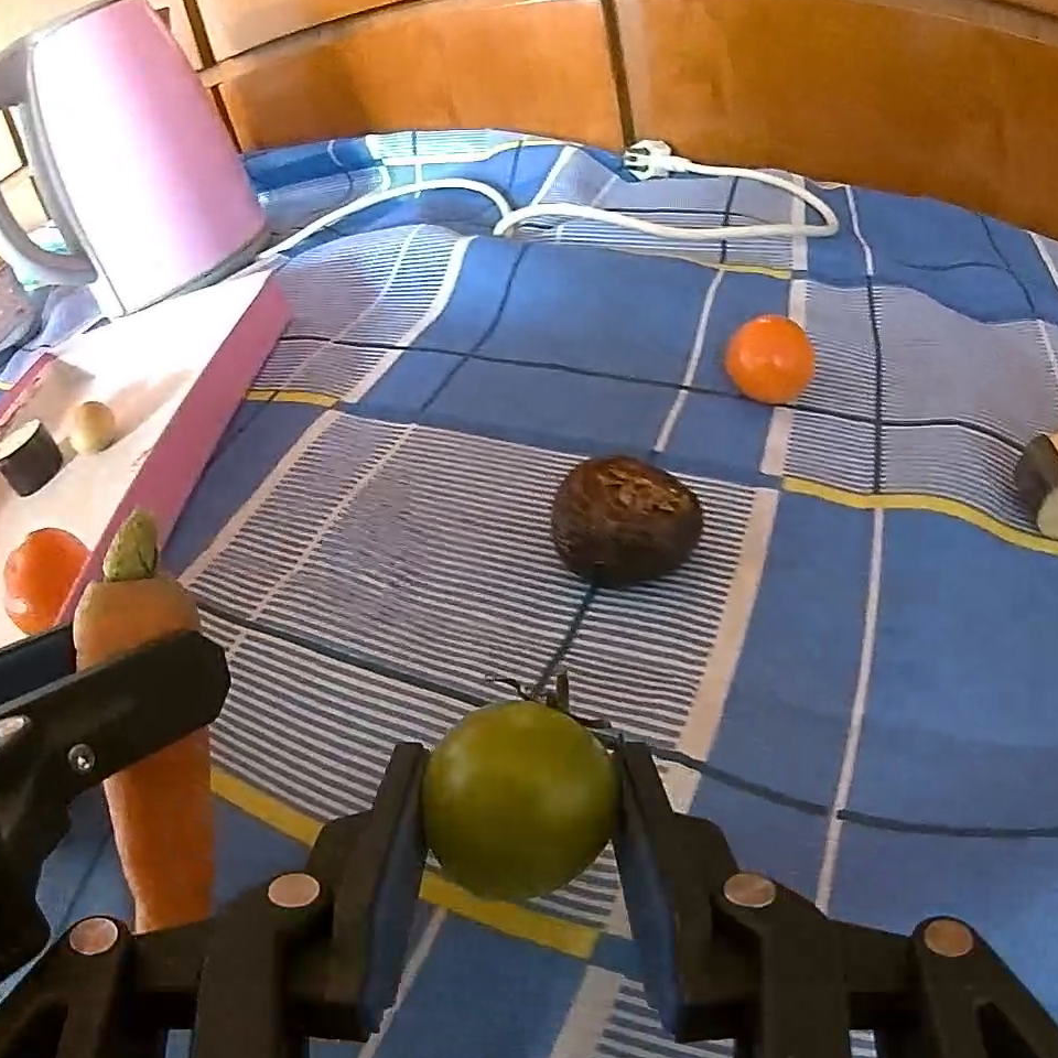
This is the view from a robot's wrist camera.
direction to move the cloth located at (1026, 777) to reach the green tomato located at (518, 787), left or right: left
With respect to the cloth located at (1026, 777), the dark round fruit located at (628, 519) is positioned to the left in the frame.
The way the dark round fruit located at (628, 519) must go, vertically in the frame, to land at the green tomato located at (518, 787) is down.
